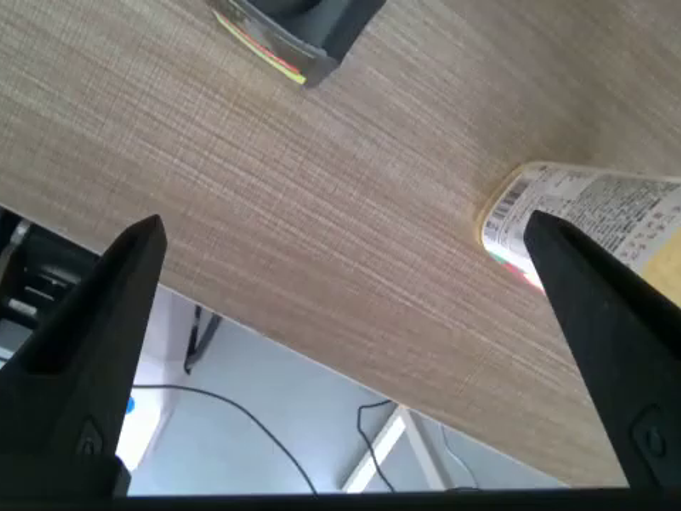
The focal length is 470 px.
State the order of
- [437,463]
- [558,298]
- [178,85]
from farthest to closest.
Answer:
[437,463]
[178,85]
[558,298]

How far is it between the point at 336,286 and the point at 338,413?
968 millimetres

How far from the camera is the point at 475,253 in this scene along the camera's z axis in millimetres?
265

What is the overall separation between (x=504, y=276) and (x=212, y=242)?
0.164 meters

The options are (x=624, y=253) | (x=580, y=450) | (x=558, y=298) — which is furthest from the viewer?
(x=580, y=450)

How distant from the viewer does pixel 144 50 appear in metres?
0.216

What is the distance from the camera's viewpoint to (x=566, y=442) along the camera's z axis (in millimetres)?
307

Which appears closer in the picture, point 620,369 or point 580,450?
point 620,369

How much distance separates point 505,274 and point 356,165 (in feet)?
0.350

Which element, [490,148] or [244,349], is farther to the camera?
[244,349]

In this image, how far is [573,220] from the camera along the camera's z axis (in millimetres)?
197

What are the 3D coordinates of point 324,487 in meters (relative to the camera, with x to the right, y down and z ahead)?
(-0.044, 0.601, 1.199)

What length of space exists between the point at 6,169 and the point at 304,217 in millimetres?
152

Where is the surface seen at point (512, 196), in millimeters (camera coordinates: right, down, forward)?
(87, -30, 243)

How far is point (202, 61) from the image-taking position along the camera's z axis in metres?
0.221

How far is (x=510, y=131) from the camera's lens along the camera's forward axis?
25.1 centimetres

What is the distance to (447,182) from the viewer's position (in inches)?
9.95

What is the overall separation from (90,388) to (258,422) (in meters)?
1.135

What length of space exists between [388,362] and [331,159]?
0.122 metres

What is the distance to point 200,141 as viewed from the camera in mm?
229

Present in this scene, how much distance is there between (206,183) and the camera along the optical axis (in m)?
0.235

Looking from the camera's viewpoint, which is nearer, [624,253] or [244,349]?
[624,253]

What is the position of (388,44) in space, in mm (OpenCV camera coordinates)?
(23, -105, 232)
